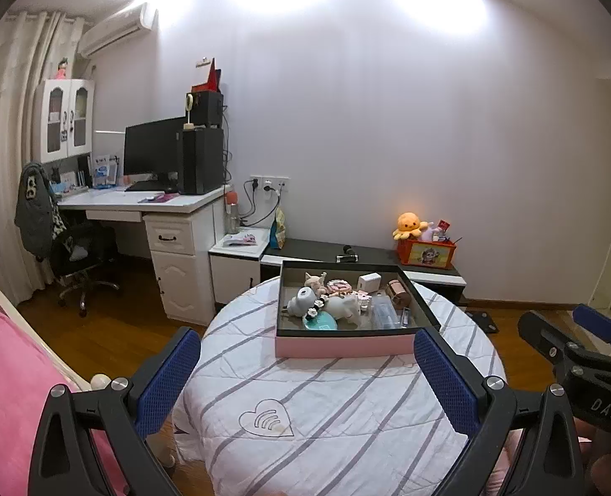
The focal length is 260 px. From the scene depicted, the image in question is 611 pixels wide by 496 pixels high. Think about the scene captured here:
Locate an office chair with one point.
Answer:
(76, 254)

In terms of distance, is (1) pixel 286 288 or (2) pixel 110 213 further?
(2) pixel 110 213

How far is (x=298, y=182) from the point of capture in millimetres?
1548

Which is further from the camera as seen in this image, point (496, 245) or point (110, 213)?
point (496, 245)

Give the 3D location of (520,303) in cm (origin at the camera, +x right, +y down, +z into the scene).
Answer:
(190.2, 47.6, 165.1)

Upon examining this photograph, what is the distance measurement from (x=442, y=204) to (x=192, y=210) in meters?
1.47

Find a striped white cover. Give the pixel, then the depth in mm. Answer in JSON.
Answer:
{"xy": [340, 413], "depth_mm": 290}

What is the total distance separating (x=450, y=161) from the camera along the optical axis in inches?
54.05

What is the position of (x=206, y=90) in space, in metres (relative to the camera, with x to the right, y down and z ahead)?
(-0.529, -0.847, 1.126)

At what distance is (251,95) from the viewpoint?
1.37 m

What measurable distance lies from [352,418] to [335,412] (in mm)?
25

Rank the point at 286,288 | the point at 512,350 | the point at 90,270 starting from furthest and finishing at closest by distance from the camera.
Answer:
1. the point at 90,270
2. the point at 512,350
3. the point at 286,288

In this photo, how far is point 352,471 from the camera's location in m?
0.21

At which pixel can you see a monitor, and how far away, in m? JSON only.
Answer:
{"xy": [152, 154], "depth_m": 1.394}

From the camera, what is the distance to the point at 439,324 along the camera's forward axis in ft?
1.28

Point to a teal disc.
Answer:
[320,323]

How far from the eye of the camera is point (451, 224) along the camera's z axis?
152.0 centimetres

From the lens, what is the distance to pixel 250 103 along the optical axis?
1387 millimetres

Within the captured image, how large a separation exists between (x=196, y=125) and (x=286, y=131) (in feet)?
1.74

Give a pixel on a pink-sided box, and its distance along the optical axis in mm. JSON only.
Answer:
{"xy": [340, 347], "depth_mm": 383}

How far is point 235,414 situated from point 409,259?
1352 mm

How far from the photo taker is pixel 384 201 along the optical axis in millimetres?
1530

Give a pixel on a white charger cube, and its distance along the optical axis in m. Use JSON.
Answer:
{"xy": [369, 281], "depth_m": 0.557}
